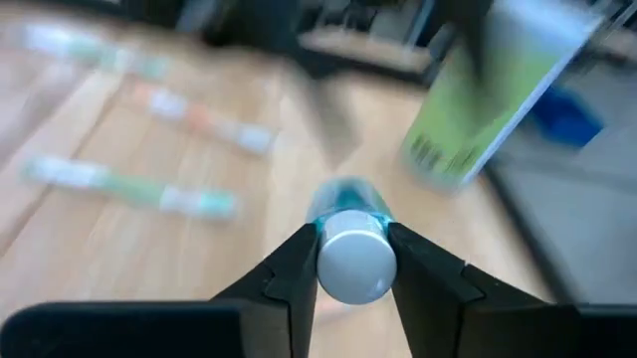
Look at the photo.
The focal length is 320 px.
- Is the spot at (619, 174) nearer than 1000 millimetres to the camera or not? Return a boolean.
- False
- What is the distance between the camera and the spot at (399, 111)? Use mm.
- It's 527 millimetres away.
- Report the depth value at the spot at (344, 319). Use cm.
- I'd estimate 26.5 centimetres.
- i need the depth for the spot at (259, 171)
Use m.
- It's 0.358 metres away.
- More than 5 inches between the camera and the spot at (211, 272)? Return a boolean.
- True
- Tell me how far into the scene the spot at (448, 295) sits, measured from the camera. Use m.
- About 0.063 metres from the camera.
